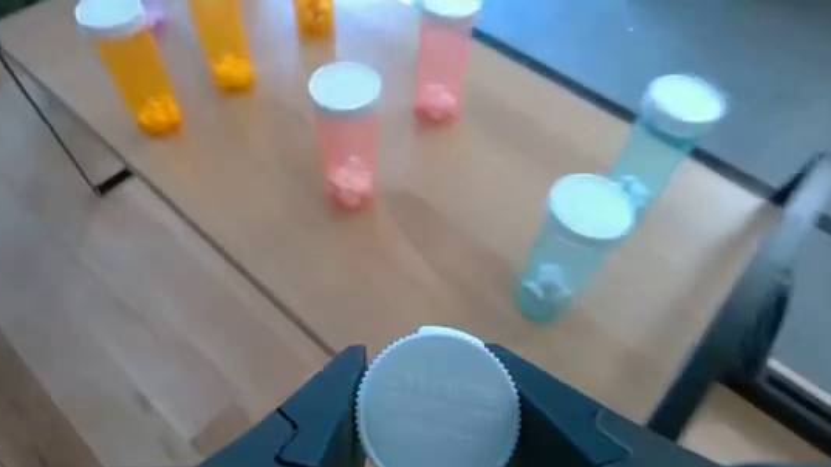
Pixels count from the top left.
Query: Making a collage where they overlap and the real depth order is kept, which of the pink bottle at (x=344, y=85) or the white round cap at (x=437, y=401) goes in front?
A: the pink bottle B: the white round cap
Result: B
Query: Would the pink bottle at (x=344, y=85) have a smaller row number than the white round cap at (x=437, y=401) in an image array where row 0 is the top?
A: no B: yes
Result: B
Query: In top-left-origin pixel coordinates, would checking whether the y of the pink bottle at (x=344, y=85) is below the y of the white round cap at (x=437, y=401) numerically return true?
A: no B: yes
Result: B
